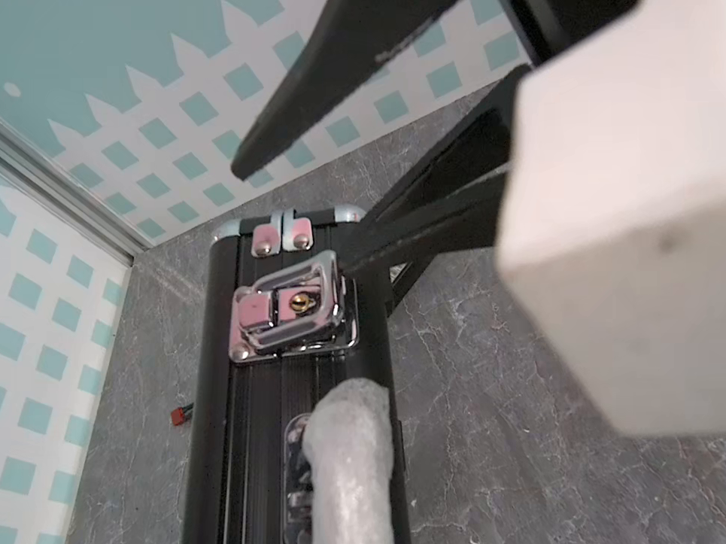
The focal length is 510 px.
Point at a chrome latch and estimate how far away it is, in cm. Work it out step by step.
Position in the image: (295, 315)
Opposite edges: (232, 313), (354, 298)
Span in pixels = sqrt((354 - 232)^2 + (313 - 298)^2) = 123 px
Actual span: about 3.8 cm
Depth = focal length * actual span / span in pixels = 510 * 3.8 / 123 = 15.8 cm
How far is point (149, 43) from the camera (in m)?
0.48
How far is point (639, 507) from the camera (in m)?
0.28
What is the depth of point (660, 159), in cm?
3.7
